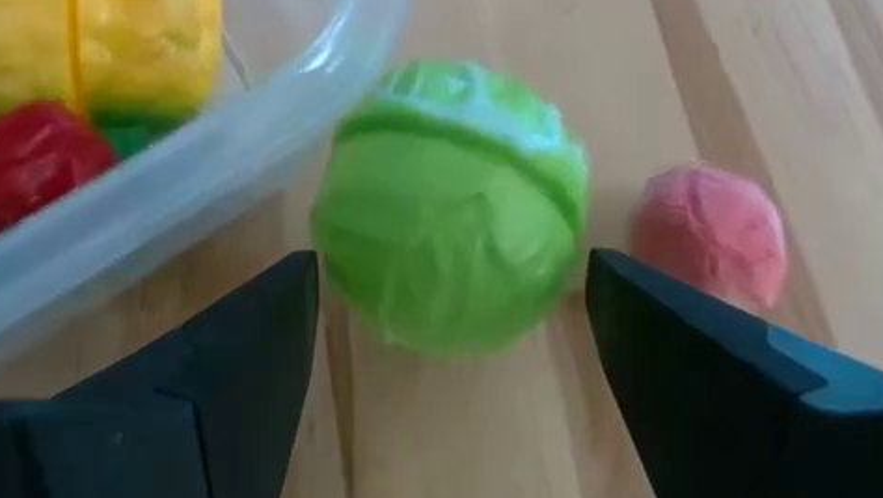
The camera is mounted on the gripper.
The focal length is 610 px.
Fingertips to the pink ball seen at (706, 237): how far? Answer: 46 mm.
